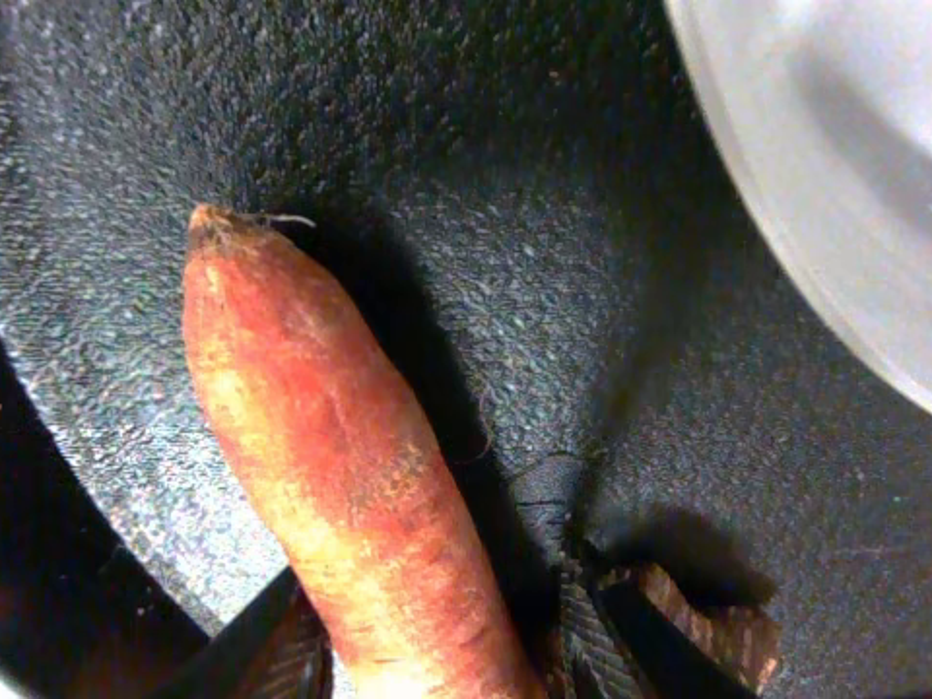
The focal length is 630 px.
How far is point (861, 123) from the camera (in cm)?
7.1
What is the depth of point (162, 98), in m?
0.063
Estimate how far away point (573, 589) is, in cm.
8.5
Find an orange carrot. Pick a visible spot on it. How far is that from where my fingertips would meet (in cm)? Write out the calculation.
Where the fingertips would meet: at (448, 574), depth ~ 9.5 cm
Orange carrot: at (317, 418), depth ~ 6.8 cm
Ahead = object depth - fingertip depth = 6.8 - 9.5 = -2.7 cm
Right of the fingertips ~ -1.4 cm
Down from the fingertips ~ -2.6 cm
Distance = sqrt(ahead**2 + right**2 + down**2) = sqrt((-2.7)**2 + (-1.4)**2 + (-2.6)**2) = 4.0 cm
